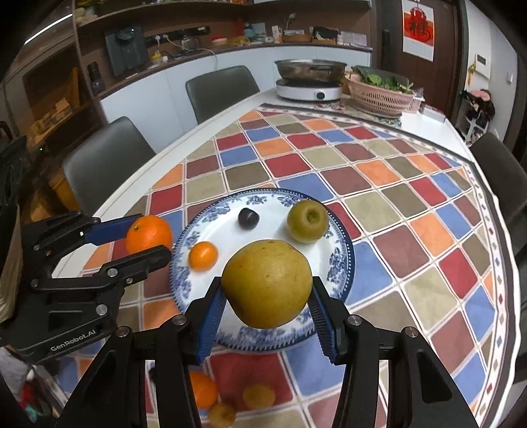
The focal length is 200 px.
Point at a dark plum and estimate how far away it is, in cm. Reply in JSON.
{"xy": [247, 217], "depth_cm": 25.1}
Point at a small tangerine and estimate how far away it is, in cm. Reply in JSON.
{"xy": [203, 255], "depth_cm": 21.6}
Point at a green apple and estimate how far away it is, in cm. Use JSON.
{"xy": [307, 221], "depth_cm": 21.2}
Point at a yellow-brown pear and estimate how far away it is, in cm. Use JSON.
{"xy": [267, 283], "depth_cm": 10.0}
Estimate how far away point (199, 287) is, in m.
0.214
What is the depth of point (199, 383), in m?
0.128
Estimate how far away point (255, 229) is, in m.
0.261
